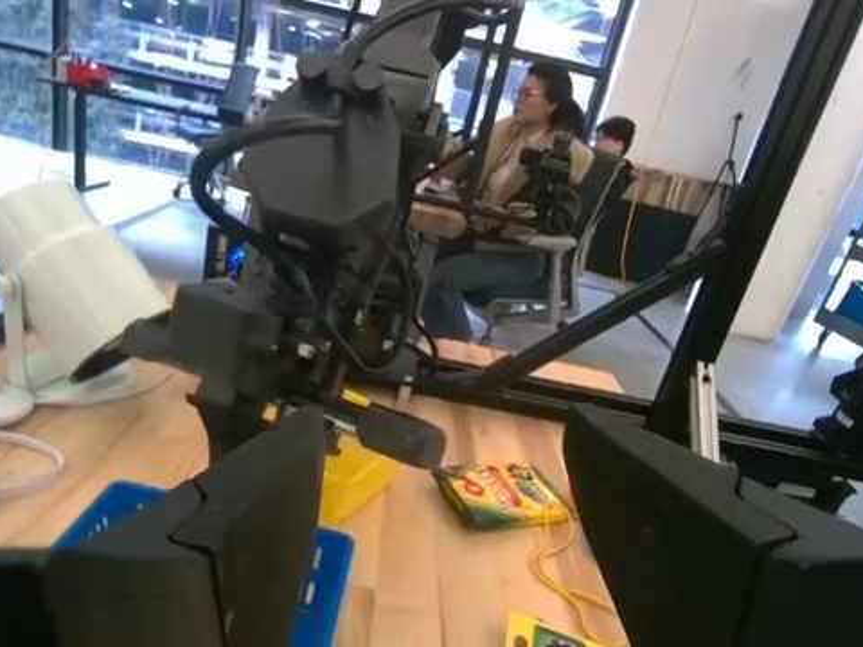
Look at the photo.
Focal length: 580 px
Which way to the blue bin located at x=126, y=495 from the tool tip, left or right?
Left.
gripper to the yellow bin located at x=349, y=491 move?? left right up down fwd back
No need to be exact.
47 millimeters left, 196 millimeters down, 255 millimeters forward.
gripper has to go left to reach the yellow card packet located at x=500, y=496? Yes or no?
No.
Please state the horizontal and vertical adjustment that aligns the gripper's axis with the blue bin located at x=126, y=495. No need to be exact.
176 millimeters left, 159 millimeters down.
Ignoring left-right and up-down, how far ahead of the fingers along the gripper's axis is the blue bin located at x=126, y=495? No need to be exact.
198 millimeters.
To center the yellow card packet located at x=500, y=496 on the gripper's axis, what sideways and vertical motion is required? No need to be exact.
74 millimeters right, 245 millimeters down.
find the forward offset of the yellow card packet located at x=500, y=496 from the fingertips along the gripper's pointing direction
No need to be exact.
317 millimeters.
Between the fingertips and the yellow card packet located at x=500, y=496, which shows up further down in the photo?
The yellow card packet located at x=500, y=496.
